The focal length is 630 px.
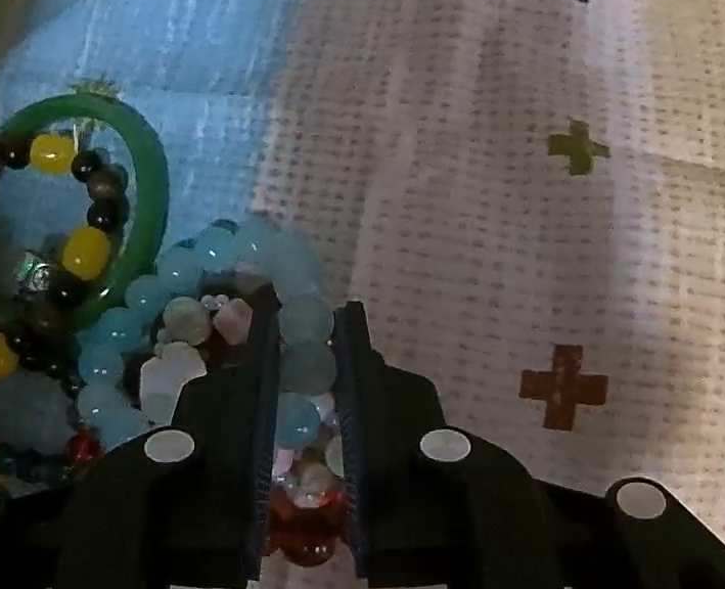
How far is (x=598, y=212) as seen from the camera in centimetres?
14.7

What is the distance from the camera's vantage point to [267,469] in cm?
8.5

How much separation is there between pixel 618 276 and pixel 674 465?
0.048m

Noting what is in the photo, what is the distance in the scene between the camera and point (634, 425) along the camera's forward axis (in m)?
0.136

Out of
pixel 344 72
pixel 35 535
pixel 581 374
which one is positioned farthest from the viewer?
pixel 344 72

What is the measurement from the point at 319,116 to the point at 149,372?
0.079 meters

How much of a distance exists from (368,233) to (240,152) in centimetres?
4.2

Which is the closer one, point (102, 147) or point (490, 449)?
point (490, 449)

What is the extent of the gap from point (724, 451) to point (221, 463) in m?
0.118

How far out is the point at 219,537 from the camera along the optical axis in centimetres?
7.2

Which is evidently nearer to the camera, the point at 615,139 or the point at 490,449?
the point at 490,449

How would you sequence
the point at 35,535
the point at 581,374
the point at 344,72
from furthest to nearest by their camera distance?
1. the point at 344,72
2. the point at 581,374
3. the point at 35,535

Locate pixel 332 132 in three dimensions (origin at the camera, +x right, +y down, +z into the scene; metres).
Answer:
(-0.008, -0.042, 0.160)

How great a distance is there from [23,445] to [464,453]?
0.128m

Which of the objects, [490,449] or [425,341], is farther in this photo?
[425,341]

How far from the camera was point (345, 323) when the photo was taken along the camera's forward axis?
4.56 inches

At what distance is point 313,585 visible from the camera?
136mm

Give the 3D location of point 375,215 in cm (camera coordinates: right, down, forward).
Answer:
(0.3, -1.9, 15.5)

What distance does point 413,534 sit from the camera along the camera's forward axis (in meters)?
0.076

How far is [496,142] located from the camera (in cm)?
15.4

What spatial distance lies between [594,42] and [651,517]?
13.4 cm

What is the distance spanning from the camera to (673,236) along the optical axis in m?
0.144

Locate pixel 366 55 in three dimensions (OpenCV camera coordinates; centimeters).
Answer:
(0.2, -6.5, 16.4)
